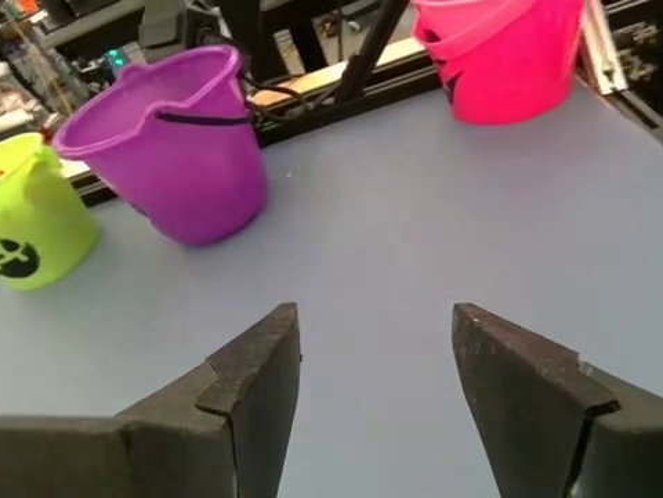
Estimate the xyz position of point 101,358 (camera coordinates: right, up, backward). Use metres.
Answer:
(-0.184, -0.088, -0.357)

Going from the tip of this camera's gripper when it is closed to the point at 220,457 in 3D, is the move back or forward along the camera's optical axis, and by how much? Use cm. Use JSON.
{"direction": "back", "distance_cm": 5.3}

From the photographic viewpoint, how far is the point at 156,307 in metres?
0.380

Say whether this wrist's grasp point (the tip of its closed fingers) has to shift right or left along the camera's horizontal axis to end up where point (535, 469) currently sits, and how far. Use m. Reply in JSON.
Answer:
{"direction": "right", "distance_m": 0.021}

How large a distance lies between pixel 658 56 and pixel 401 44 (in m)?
0.275

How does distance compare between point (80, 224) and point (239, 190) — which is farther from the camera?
point (80, 224)

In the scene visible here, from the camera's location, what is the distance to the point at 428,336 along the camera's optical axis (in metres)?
0.268

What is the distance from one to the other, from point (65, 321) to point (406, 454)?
1.124 ft

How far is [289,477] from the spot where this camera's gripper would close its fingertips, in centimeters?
16.4

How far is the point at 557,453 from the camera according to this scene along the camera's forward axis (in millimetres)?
64

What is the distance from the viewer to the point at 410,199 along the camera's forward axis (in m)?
0.367

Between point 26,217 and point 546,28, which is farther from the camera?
point 26,217

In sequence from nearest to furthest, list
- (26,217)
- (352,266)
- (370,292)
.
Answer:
(370,292), (352,266), (26,217)

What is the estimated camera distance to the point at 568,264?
26.9 cm

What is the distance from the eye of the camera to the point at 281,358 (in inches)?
3.28

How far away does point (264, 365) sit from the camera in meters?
0.074

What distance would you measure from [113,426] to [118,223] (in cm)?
53.5

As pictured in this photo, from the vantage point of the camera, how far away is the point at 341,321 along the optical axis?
0.299 metres

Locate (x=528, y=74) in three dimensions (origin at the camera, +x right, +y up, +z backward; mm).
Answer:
(161, 143, -365)

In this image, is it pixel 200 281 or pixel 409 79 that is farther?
pixel 409 79

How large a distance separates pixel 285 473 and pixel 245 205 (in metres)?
0.237

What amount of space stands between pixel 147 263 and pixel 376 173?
0.773 feet

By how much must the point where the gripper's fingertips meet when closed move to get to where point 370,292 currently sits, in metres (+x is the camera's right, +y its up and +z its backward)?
(0.016, -0.010, -0.199)

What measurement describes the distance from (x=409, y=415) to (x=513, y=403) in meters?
0.173

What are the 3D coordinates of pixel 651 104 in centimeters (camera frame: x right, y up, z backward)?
(36.1, 16.3, -49.8)

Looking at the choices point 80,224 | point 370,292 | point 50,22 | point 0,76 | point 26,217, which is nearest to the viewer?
point 370,292

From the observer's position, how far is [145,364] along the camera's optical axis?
13.15 inches
